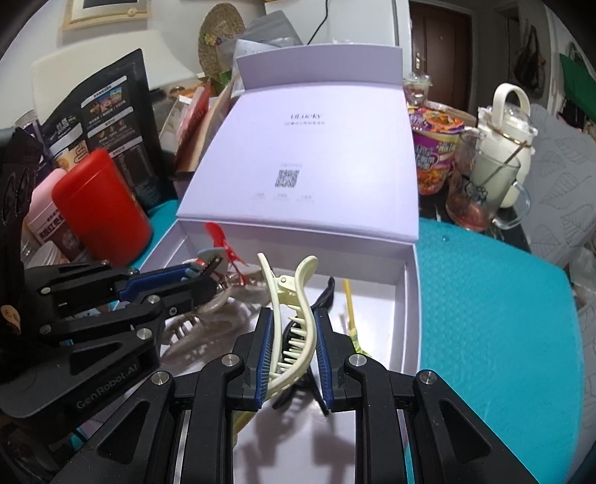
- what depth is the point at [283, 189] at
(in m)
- 0.196 meters
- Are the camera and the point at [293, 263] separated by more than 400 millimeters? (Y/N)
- N
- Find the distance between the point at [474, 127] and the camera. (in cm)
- 40.6 centimeters
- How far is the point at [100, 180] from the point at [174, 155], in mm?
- 128 millimeters
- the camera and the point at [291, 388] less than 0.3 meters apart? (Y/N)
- Y
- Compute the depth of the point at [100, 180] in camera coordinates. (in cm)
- 19.5 centimeters
